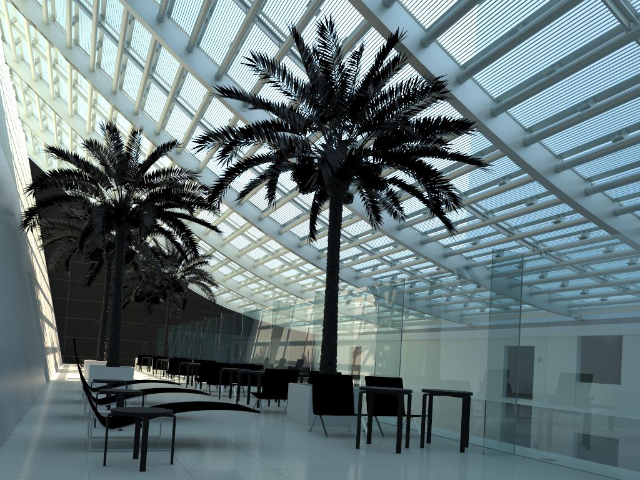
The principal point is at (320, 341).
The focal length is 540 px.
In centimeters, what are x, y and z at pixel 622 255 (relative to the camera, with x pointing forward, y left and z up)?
(589, -327, 92)

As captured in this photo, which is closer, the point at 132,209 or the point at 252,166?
the point at 252,166

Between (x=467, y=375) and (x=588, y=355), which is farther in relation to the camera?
(x=467, y=375)

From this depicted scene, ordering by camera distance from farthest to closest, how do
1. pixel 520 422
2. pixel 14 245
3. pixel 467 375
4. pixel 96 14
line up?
pixel 96 14 > pixel 14 245 > pixel 467 375 > pixel 520 422

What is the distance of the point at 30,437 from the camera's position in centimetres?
625

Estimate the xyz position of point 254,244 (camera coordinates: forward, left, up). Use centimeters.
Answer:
(2479, 300, 440)

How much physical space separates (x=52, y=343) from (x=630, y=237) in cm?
2374

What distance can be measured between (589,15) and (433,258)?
60.2 feet

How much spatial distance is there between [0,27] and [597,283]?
2613 cm

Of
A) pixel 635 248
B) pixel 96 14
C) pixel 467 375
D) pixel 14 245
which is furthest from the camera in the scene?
pixel 96 14

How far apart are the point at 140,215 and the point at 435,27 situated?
26.0ft

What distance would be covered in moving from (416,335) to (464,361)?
1349 millimetres

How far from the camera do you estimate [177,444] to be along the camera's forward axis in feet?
20.9

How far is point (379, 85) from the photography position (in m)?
7.92

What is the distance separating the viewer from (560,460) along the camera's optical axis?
21.1 ft

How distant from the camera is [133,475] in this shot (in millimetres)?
4636

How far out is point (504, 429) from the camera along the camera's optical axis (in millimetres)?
7046

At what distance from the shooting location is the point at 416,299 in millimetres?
9411

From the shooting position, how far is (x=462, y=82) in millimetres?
10344

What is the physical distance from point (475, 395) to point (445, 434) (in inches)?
35.7

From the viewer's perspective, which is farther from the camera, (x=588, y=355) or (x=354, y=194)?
(x=354, y=194)

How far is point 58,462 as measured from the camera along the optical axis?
499 cm

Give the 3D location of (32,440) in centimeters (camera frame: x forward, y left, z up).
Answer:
(606, 319, -110)
